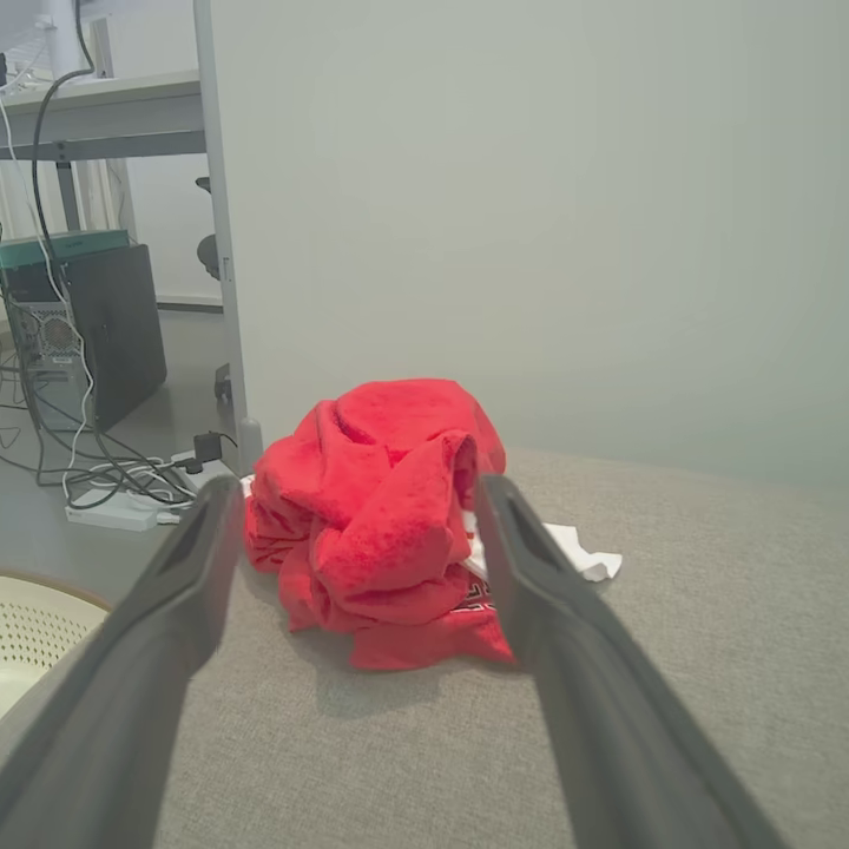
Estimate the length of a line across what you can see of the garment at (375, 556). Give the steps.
Actual size ≈ 16.8 cm
Edge pixels: (371, 382), (379, 670)
Size in the image = √((379 − 371)² + (670 − 382)²) = 288 px
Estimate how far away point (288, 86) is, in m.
0.76
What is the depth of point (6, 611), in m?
0.76
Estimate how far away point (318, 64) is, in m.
0.74
